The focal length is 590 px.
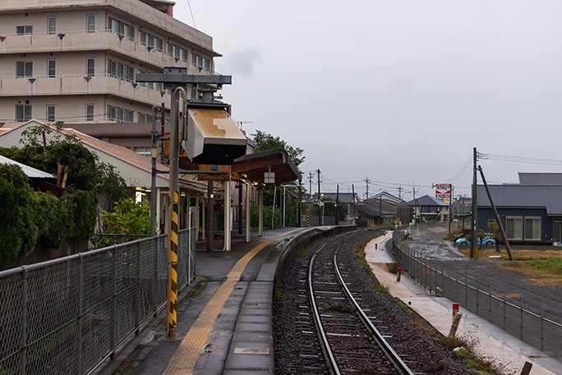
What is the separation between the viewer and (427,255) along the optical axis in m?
42.0

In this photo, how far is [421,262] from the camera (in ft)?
87.9

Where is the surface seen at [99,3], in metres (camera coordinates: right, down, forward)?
(-13.51, -13.69, 43.75)

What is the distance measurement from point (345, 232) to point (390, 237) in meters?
8.15

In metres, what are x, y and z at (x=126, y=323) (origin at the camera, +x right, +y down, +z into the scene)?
(-2.60, 2.29, 9.87)

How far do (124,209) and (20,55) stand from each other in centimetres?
3070

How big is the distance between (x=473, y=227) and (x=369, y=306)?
22.5 m

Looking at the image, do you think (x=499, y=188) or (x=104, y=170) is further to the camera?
(x=499, y=188)

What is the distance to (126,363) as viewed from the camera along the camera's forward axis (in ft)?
29.3

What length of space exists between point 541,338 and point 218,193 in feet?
75.6

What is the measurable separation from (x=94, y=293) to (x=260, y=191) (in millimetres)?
30249

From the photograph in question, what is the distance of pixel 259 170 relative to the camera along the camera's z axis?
31.7 m

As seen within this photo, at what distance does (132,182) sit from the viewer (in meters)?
24.4

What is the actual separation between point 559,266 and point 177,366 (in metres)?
26.8

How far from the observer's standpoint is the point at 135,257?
10375 mm

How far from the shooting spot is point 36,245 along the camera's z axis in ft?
46.6

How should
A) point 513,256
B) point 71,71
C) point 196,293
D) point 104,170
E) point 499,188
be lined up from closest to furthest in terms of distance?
point 196,293 → point 104,170 → point 513,256 → point 71,71 → point 499,188

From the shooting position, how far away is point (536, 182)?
64.6 meters

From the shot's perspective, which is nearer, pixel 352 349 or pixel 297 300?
pixel 352 349

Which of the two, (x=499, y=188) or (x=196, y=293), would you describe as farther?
(x=499, y=188)

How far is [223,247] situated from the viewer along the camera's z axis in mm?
28641

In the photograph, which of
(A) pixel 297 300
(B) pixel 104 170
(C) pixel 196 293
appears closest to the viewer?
(C) pixel 196 293

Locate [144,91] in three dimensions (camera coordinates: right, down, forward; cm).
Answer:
(-1129, -790, 4844)
